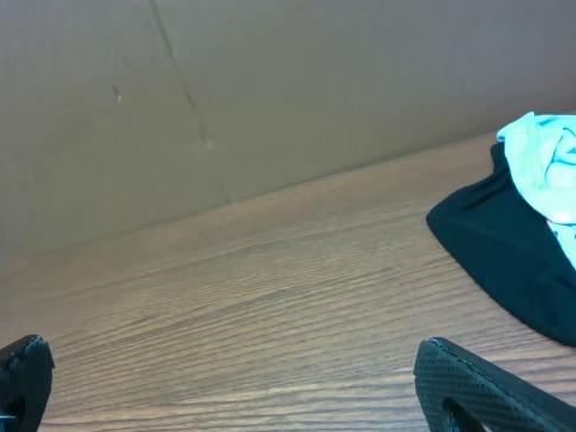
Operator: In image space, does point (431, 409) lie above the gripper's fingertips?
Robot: No.
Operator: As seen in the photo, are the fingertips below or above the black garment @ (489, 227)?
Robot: Below.
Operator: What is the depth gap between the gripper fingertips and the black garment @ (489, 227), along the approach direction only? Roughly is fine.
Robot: 26 cm.
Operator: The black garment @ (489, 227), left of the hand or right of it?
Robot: Right.
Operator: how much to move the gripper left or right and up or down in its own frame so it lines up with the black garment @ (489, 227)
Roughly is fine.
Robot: Right: 24 cm, down: 9 cm.
